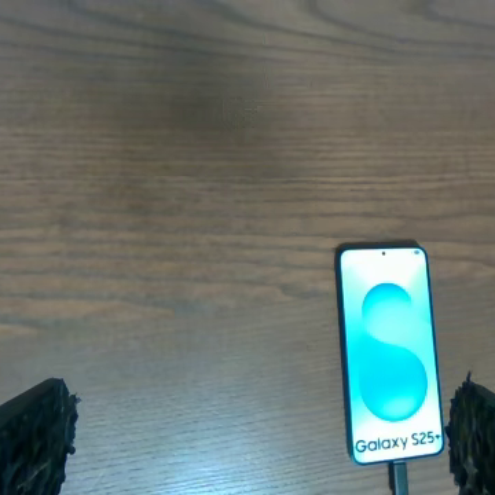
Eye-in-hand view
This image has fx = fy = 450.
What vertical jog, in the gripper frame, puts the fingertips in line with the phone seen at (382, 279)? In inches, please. Down by 3.9 inches.
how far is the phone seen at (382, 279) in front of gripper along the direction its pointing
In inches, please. ~8.8 inches.
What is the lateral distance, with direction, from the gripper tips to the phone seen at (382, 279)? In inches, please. Right by 3.5 inches.
